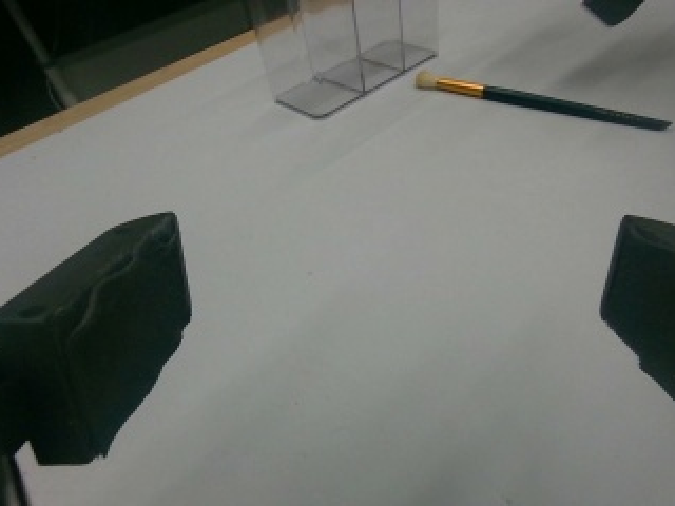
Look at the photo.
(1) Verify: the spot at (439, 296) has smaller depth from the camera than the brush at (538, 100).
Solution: yes
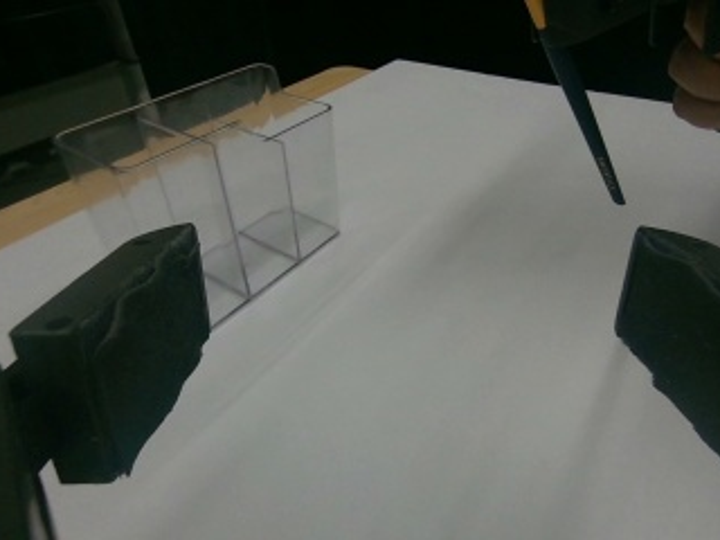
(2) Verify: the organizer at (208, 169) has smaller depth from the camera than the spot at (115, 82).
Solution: yes
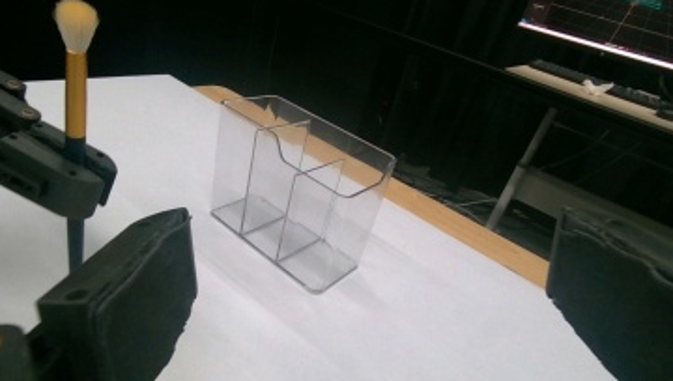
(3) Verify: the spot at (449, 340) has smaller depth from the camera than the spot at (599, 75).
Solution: yes
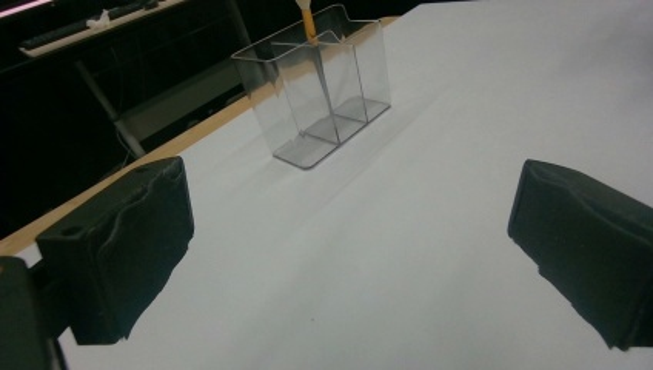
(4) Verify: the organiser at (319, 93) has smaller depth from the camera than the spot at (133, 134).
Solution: yes
